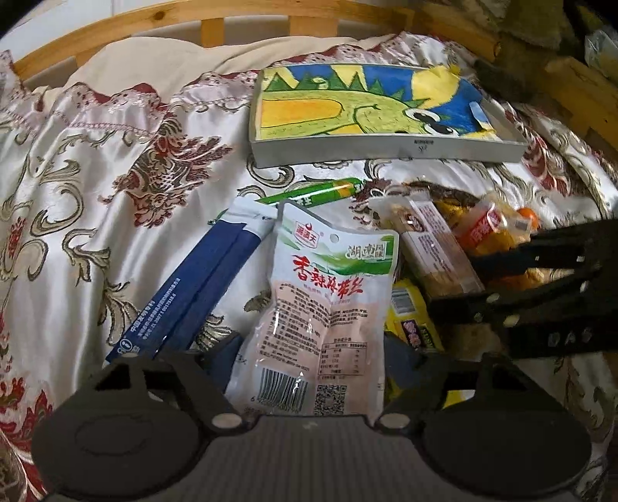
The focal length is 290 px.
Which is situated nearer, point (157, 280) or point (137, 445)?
point (137, 445)

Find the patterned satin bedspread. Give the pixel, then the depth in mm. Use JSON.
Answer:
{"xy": [96, 185], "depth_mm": 222}

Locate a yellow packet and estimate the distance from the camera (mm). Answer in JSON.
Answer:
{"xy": [413, 320], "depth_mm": 177}

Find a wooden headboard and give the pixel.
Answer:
(216,23)

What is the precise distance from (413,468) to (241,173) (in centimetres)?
28.0

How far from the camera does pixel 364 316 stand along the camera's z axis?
0.558ft

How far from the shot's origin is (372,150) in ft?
0.922

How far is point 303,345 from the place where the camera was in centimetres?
15.8

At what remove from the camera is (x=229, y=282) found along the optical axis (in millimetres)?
178

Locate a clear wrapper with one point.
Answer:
[432,247]

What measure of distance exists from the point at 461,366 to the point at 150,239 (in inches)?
8.49

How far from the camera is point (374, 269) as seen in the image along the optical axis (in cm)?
19.1

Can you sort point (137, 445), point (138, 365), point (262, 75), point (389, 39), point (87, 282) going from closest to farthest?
point (137, 445), point (138, 365), point (87, 282), point (262, 75), point (389, 39)

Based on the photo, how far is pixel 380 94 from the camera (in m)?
0.389

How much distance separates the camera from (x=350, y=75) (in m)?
0.404

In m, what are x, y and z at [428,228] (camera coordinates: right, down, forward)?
(0.087, -0.030, 0.200)

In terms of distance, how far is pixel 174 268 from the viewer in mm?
182

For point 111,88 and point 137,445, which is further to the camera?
point 111,88

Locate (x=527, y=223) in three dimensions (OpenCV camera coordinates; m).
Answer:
(0.183, -0.038, 0.191)

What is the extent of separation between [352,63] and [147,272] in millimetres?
456

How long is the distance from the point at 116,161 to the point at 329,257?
0.912 ft

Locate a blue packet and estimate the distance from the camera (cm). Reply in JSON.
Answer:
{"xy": [192, 293], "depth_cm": 16.5}
